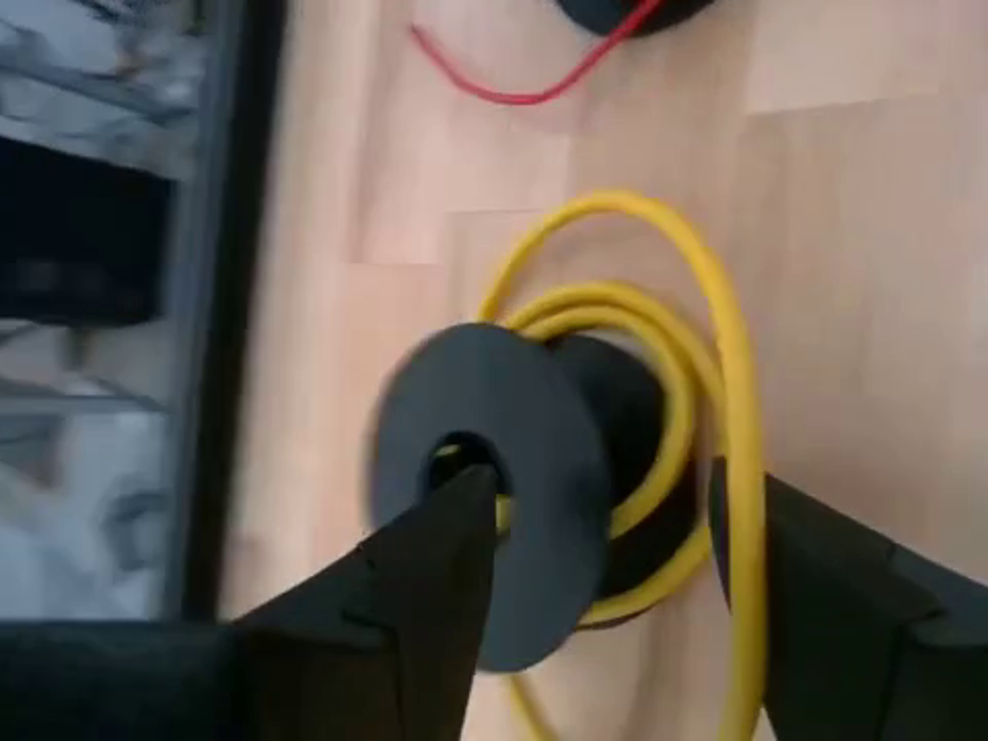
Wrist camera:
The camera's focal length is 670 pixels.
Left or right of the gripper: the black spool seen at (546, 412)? Left
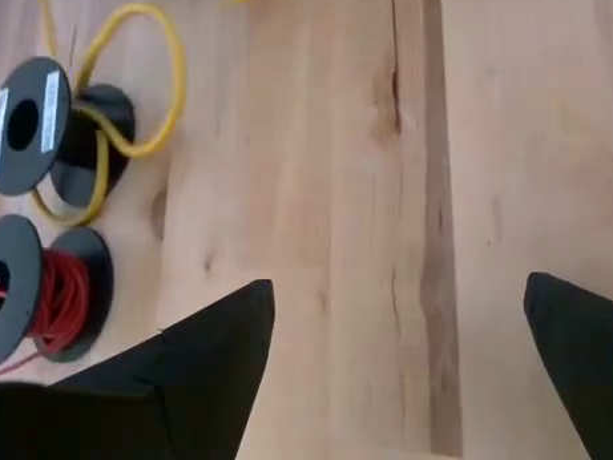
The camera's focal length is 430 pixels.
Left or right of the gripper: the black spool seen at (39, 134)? Left
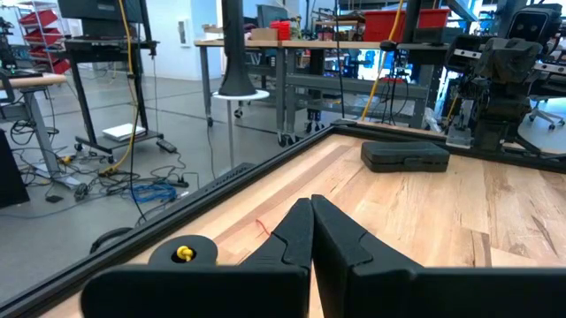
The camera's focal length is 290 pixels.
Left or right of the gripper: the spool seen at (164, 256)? Left
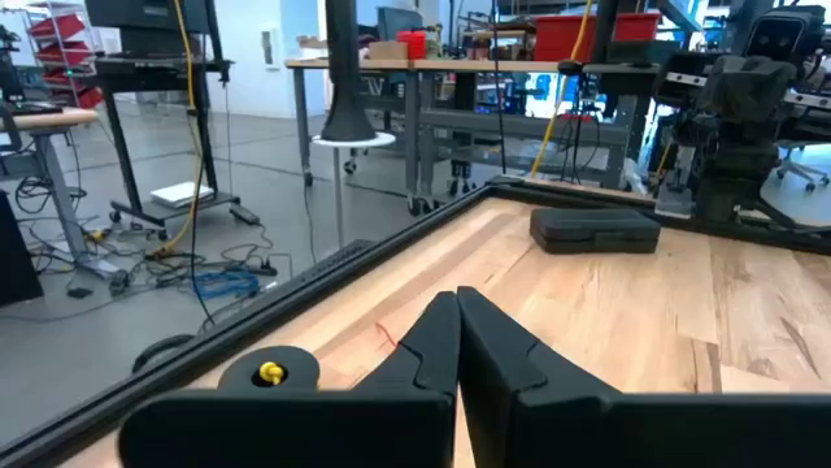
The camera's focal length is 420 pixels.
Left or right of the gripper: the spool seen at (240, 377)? Left
